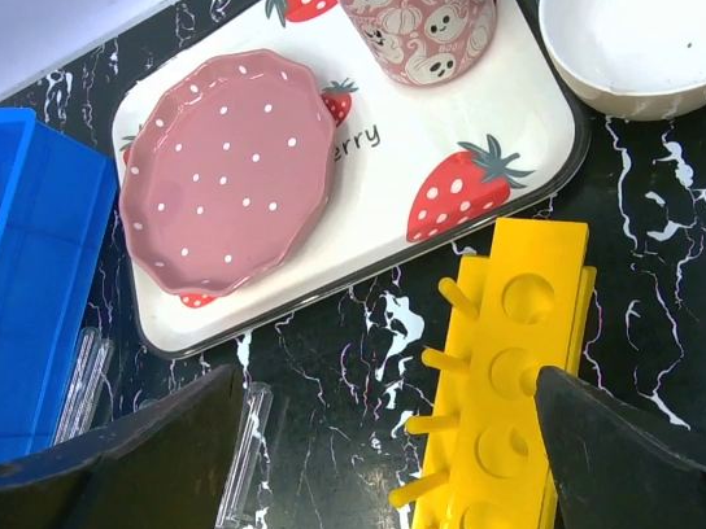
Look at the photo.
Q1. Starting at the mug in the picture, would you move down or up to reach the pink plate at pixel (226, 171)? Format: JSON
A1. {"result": "down"}

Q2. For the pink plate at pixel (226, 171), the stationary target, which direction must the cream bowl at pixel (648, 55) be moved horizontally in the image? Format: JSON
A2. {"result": "left"}

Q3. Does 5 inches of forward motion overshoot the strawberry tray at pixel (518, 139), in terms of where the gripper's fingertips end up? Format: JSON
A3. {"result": false}

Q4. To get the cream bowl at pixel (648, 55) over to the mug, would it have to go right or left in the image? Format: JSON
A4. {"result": "left"}

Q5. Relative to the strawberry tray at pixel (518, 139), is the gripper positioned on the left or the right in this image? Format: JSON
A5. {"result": "left"}

